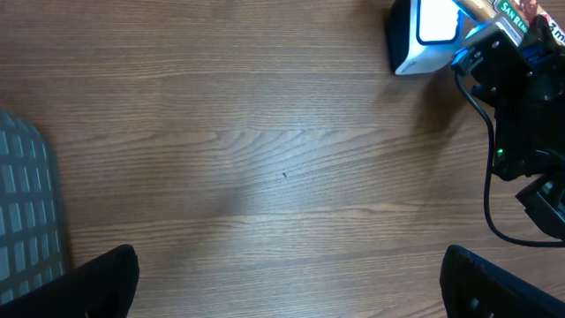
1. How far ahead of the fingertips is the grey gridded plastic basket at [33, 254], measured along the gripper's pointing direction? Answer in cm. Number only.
14.0
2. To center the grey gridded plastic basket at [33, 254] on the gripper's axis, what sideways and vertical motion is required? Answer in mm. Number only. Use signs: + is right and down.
(-248, 136)
